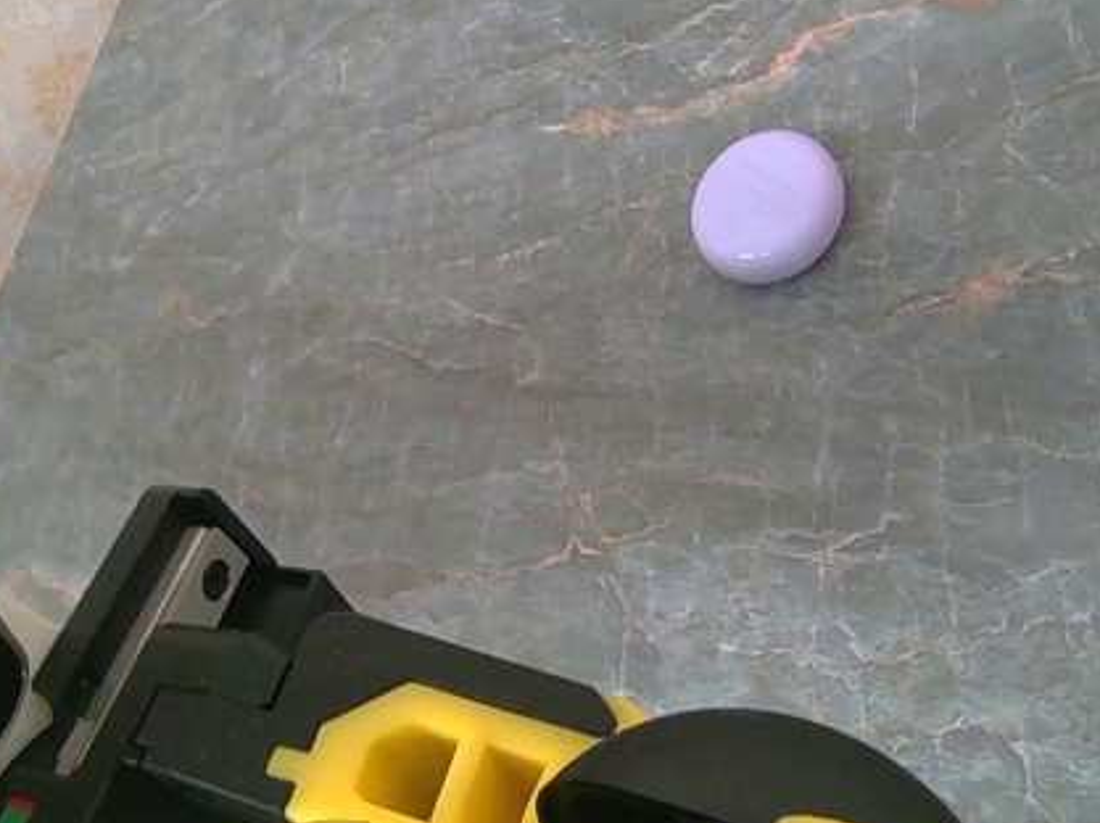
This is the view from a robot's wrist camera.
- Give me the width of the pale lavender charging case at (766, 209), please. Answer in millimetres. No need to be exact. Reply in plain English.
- In reality, the pale lavender charging case at (766, 209) is 48 millimetres wide.
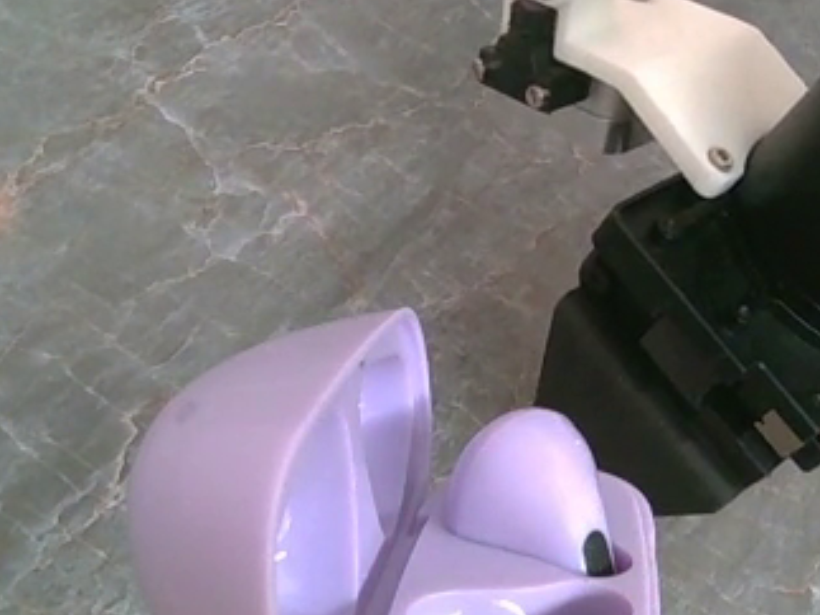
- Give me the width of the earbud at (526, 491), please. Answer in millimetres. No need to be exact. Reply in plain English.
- In reality, the earbud at (526, 491) is 12 millimetres wide.
